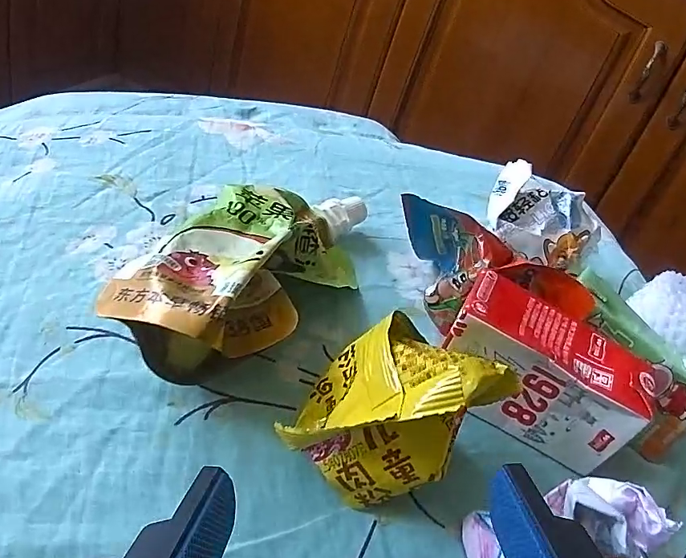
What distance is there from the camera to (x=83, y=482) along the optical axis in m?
0.14

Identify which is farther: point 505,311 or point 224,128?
point 224,128

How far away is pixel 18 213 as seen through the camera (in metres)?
0.22

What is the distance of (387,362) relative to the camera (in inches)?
5.65

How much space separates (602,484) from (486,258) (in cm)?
10.4

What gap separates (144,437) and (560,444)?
16.3 cm

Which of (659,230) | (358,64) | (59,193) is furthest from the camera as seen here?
(358,64)

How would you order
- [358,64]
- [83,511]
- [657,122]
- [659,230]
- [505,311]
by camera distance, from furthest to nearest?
[358,64]
[659,230]
[657,122]
[505,311]
[83,511]

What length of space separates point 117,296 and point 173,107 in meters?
0.35

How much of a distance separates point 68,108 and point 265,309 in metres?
0.40

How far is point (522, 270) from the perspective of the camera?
0.642 ft

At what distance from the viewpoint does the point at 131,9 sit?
1.19m

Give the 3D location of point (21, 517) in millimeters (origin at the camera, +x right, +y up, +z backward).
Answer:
(-105, -72, -122)

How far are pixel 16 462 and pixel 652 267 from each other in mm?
878

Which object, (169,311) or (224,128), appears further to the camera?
(224,128)

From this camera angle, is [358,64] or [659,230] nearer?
[659,230]

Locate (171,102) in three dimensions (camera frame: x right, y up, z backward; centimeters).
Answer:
(-17.4, 18.4, -46.7)

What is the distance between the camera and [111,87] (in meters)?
1.29

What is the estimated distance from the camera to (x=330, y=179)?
304 millimetres

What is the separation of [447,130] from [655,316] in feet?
2.34

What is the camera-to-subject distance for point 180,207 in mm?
252

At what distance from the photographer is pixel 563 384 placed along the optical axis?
6.78 inches

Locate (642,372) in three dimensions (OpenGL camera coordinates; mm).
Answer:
(118, -34, -169)
